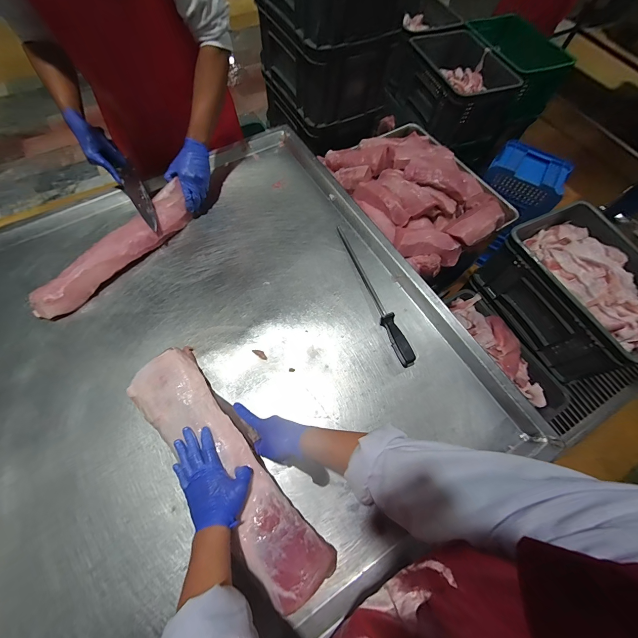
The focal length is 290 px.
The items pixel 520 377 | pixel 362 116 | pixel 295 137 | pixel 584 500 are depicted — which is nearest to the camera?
pixel 584 500

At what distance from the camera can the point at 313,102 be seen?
1091mm

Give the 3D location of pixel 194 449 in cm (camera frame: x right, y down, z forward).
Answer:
(-22.5, 23.7, 53.4)

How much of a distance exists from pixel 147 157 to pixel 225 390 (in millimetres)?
733

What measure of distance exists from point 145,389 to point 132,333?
17.7 centimetres

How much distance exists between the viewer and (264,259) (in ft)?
2.548

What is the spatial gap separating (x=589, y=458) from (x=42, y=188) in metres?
3.540

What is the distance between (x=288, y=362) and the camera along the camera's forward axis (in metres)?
0.669

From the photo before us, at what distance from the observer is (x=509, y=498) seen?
29.8 cm

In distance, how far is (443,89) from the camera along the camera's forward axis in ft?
4.433

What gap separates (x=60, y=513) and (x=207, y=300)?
0.488m

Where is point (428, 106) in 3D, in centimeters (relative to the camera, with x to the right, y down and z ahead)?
(54.8, -105.8, 146.6)

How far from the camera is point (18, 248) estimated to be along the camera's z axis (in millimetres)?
762

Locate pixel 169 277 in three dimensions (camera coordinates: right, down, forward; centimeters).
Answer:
(-38.2, -10.5, 74.8)

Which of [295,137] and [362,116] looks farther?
[362,116]

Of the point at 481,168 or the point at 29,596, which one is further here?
the point at 481,168

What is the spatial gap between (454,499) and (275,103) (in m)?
1.595

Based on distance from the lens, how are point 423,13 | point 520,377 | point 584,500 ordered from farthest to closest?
point 423,13, point 520,377, point 584,500

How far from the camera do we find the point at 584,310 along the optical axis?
875 mm

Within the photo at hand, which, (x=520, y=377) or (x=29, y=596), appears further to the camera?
(x=520, y=377)

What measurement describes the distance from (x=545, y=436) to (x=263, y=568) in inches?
22.97

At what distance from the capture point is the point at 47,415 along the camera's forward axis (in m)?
0.616

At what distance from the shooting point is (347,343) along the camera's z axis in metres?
0.692
